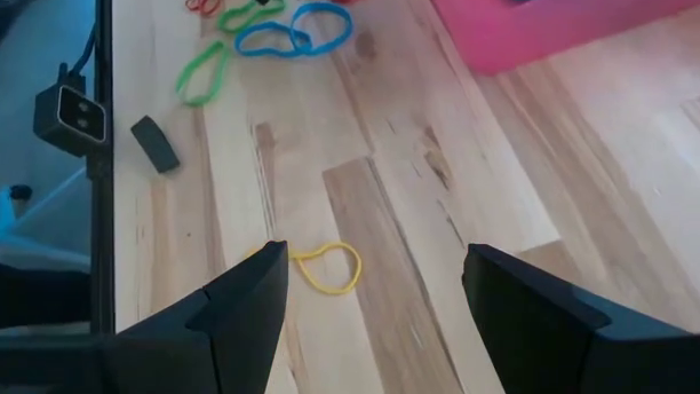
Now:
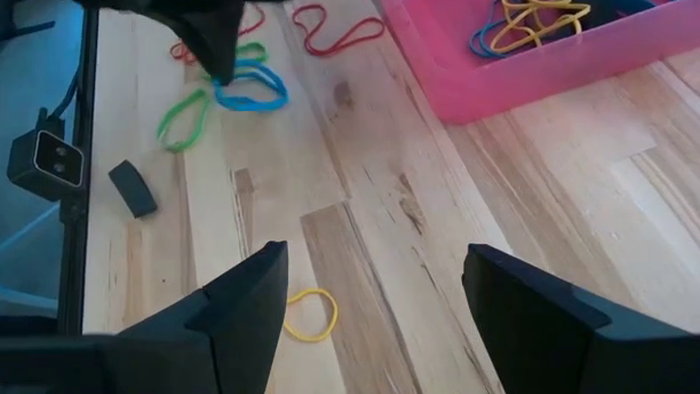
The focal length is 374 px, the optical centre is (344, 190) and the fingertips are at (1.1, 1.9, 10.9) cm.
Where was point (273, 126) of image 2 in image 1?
[295, 78]
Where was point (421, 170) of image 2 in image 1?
[448, 123]
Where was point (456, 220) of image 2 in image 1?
[485, 174]
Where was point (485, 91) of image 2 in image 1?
[519, 36]
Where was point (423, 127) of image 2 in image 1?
[452, 78]
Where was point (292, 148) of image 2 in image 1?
[313, 101]
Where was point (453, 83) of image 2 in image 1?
[486, 26]
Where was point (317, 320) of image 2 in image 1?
[340, 273]
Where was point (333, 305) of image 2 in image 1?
[357, 259]
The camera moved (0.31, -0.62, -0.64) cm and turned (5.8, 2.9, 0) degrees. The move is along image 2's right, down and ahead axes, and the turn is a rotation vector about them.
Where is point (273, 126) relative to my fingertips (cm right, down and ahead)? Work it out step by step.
Match in image 1: (295, 78)
Lens distortion: small
Without the rotation = (295, 78) rotated by (-5.8, -2.9, 0) degrees = (277, 117)
Disparity in y = 117 − 126 = -9 px, too small to triangulate
Estimated depth ≈ 33.4 cm
Right of the camera = (x − centre x) × depth ÷ focal length = (273 − 344) × 33.4 ÷ 374 = -6.3 cm
Down from the camera = (y − centre y) × depth ÷ focal length = (126 − 190) × 33.4 ÷ 374 = -5.7 cm
Offset = (right, down, depth) − fingertips = (-6.3, -5.7, 33.4) − (1.1, 1.9, 10.9) = (-7.4, -7.6, 22.5) cm
Between the fingers? no
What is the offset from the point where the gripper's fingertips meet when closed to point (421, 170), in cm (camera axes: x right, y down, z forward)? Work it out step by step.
Match in image 1: (448, 123)
Lens distortion: small
Without the rotation = (448, 123) rotated by (-5.8, -2.9, 0) degrees = (427, 162)
Disparity in y = 162 − 170 = -8 px, too small to triangulate
Estimated depth ≈ 28.6 cm
Right of the camera = (x − centre x) × depth ÷ focal length = (421 − 344) × 28.6 ÷ 374 = 5.9 cm
Down from the camera = (y − centre y) × depth ÷ focal length = (170 − 190) × 28.6 ÷ 374 = -1.5 cm
Offset = (right, down, depth) − fingertips = (5.9, -1.5, 28.6) − (1.1, 1.9, 10.9) = (4.8, -3.4, 17.7) cm
Between the fingers? no
